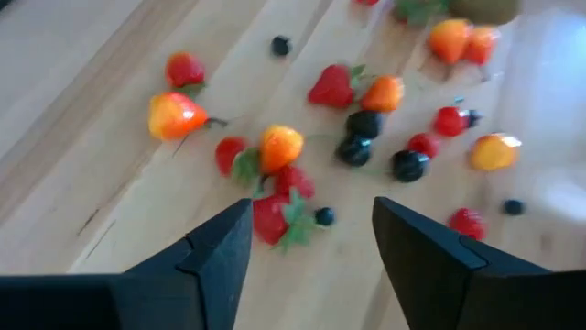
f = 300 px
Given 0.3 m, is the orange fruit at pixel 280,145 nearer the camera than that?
Yes.
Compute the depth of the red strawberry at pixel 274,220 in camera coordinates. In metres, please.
0.176
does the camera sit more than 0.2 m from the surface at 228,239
No.
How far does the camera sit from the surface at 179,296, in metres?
0.050
